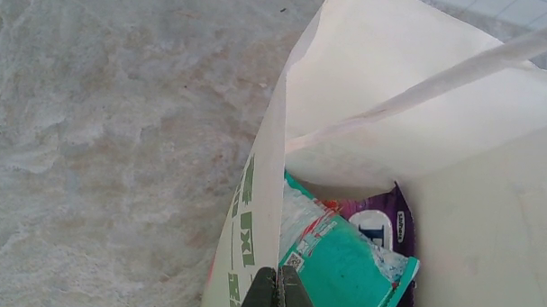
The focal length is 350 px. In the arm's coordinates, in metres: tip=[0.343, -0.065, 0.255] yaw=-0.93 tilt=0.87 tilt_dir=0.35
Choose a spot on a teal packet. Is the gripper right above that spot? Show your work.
Teal packet: at (356, 281)
Going straight down, the gripper lands at: (189, 287)
Offset right in the image ≈ 0.097 m
Offset up in the image ≈ 0.003 m
Image right, in the arm's axes = (cos(yaw), sin(yaw)) = (cos(-0.93), sin(-0.93)) = (0.598, -0.802)
Image up, in the arm's axes = (-sin(yaw), cos(yaw)) = (0.802, 0.598)
Move = offset right · image right + offset up · image up = 0.097 · (0.598, -0.802) + 0.003 · (0.802, 0.598) = (0.060, -0.076) m
New position = tip + move = (0.343, -0.065) + (0.060, -0.076) = (0.403, -0.141) m
Length of the move = √(0.060² + (-0.076)²) = 0.097 m
Lined up (within 0.02 m)? 0.097 ≥ 0.02, so no
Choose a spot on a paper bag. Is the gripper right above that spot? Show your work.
Paper bag: at (420, 139)
Going straight down, the gripper lands at: (189, 287)
Offset right in the image ≈ 0.110 m
Offset up in the image ≈ 0.081 m
Image right, in the arm's axes = (cos(yaw), sin(yaw)) = (cos(-0.93), sin(-0.93)) = (0.598, -0.802)
Image up, in the arm's axes = (-sin(yaw), cos(yaw)) = (0.802, 0.598)
Move = offset right · image right + offset up · image up = 0.110 · (0.598, -0.802) + 0.081 · (0.802, 0.598) = (0.131, -0.040) m
New position = tip + move = (0.343, -0.065) + (0.131, -0.040) = (0.474, -0.105) m
Length of the move = √(0.131² + (-0.040)²) = 0.137 m
Lined up (within 0.02 m)? 0.137 ≥ 0.02, so no
